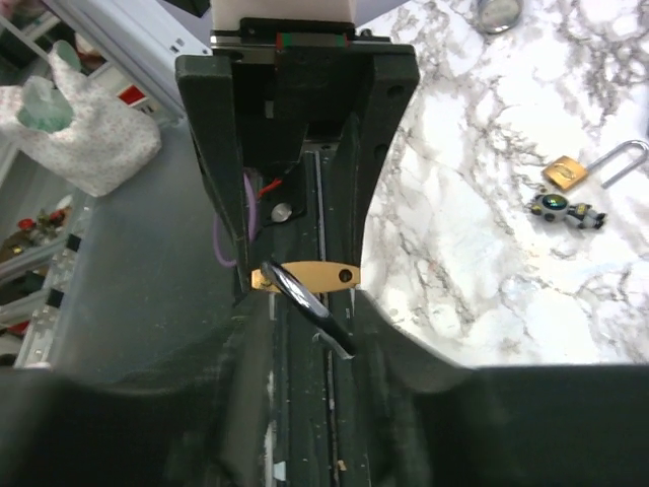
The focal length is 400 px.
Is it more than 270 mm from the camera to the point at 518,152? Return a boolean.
True

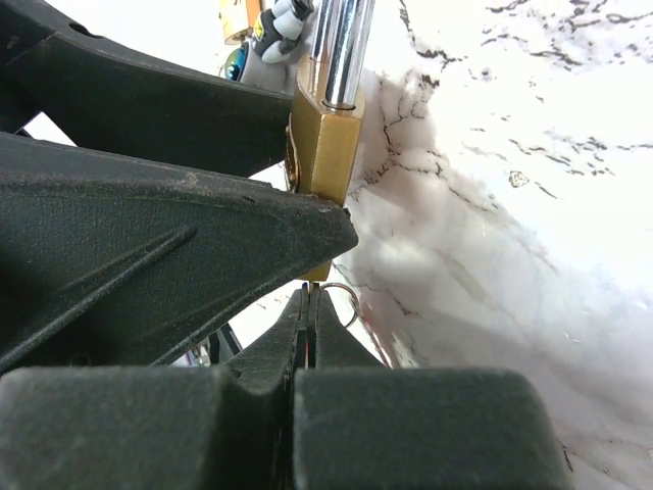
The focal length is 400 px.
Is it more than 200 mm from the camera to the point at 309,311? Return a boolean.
False

